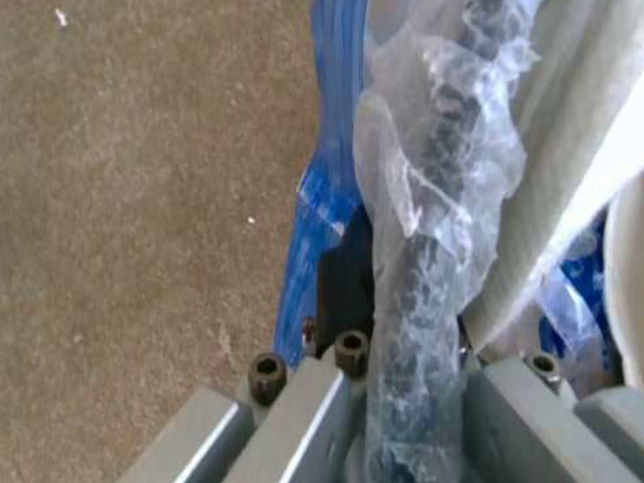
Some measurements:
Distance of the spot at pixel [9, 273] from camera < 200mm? no
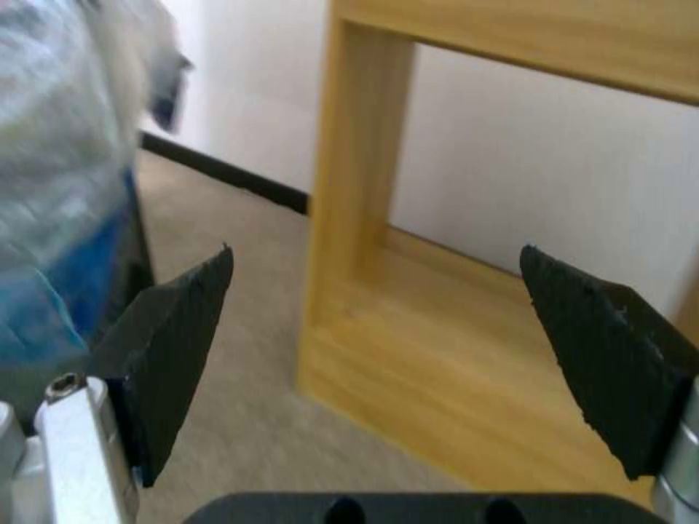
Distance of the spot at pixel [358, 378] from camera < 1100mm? yes
